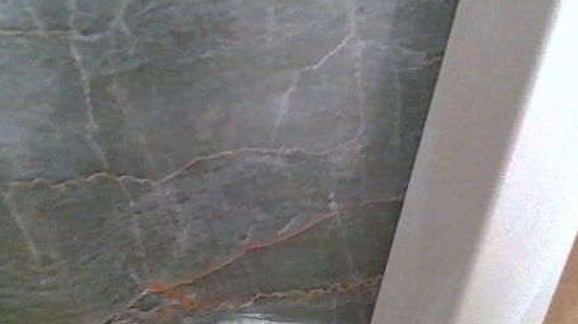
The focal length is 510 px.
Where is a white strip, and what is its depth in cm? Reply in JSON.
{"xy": [563, 3], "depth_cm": 7.0}
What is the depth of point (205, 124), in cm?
8.6
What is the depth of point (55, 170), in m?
0.083
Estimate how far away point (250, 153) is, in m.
0.090
